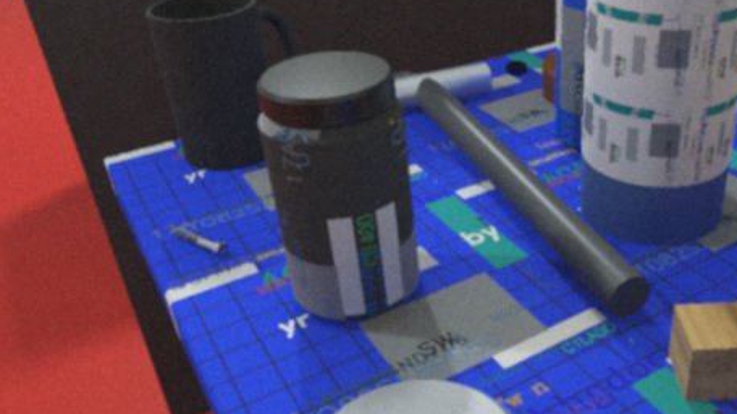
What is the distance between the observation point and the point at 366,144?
1.125 feet

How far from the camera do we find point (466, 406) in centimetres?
28.8

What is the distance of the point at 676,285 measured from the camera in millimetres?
386

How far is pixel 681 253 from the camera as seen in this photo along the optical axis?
0.410m

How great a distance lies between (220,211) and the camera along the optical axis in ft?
1.678

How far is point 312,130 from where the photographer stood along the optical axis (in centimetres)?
34.1

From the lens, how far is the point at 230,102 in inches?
21.08

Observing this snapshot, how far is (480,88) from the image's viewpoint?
618mm

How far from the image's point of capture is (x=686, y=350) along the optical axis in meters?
0.312
